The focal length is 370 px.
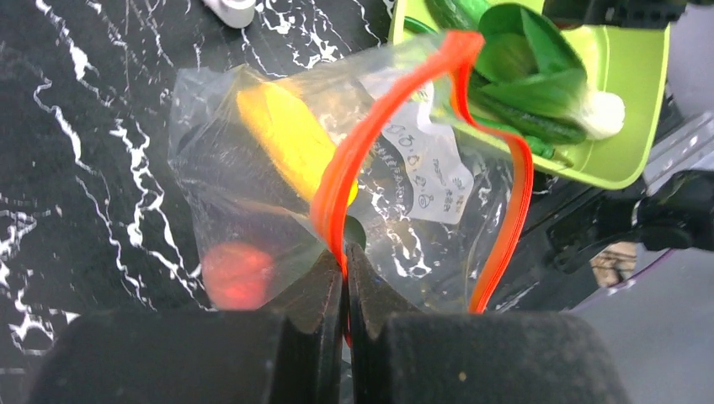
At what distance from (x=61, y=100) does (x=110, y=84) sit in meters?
0.042

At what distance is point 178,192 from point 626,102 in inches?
21.82

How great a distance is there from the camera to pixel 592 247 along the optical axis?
0.499 m

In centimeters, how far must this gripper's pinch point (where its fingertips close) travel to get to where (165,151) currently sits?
27.0

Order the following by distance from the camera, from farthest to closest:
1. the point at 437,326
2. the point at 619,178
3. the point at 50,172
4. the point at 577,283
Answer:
1. the point at 577,283
2. the point at 619,178
3. the point at 50,172
4. the point at 437,326

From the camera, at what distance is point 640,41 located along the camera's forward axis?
470mm

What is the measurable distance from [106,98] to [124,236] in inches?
5.01

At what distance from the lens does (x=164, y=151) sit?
0.344 meters

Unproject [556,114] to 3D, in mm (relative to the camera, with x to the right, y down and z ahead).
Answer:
(242, -108, 425)

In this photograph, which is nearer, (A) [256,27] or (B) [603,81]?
(A) [256,27]

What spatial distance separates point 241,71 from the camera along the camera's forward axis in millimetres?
364

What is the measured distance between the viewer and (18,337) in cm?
30.4

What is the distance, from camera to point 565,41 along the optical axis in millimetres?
382

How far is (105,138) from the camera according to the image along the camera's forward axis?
32.8cm

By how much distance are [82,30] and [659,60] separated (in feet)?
2.112

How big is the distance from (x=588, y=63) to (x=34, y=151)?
658 mm

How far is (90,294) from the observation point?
12.66 inches

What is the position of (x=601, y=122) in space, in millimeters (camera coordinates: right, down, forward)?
(314, -104, 450)

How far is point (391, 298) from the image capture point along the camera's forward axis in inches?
3.45

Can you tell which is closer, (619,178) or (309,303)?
(309,303)

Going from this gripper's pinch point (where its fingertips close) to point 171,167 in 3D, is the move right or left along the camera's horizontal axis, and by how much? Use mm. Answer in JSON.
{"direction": "left", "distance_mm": 168}

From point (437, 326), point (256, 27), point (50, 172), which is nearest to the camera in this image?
point (437, 326)

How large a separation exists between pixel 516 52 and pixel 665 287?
0.449 m

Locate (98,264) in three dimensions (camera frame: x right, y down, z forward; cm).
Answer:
(-22.7, 5.3, 32.4)

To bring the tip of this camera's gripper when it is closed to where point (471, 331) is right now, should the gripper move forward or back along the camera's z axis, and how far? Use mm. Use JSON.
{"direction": "back", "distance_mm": 117}

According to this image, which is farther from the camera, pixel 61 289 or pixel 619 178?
pixel 619 178

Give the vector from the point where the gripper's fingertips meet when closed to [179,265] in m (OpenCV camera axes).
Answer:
(-0.160, 0.039, 0.196)
